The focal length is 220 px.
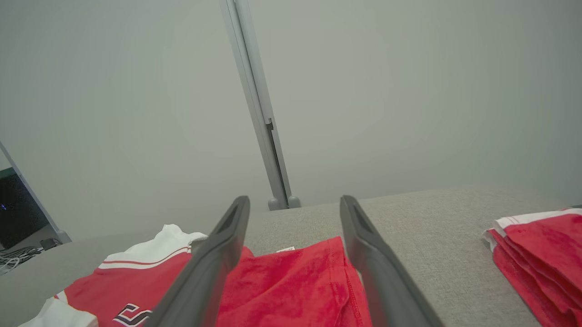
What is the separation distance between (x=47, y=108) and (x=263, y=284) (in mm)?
985

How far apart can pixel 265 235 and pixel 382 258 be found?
0.957 feet

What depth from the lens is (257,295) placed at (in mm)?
216

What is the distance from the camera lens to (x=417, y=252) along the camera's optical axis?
25.7 centimetres

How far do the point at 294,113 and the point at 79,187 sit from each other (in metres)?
0.857

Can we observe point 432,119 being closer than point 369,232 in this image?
No

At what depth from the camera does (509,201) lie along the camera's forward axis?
1.040 feet

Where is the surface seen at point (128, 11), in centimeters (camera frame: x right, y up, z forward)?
(-43.7, 46.0, 57.9)

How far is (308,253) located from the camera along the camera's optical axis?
26.1 cm

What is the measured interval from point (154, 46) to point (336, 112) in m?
0.536

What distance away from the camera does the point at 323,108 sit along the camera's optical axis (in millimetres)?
628

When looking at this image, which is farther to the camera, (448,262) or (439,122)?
(439,122)

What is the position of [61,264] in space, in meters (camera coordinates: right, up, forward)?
(-0.433, -0.157, 0.404)

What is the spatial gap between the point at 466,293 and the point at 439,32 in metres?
0.600

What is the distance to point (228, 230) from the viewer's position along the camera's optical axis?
8.3cm

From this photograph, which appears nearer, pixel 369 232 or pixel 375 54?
pixel 369 232

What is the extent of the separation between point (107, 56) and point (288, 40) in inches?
20.83

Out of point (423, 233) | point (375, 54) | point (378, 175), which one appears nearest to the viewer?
point (423, 233)

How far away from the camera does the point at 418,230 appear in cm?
29.3

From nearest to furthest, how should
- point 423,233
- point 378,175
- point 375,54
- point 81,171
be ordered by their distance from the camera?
point 423,233, point 375,54, point 378,175, point 81,171

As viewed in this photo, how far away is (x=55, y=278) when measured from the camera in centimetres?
36.0

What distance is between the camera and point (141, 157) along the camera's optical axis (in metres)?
0.748

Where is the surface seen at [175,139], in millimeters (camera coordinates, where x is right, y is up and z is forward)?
(-368, 134, 710)
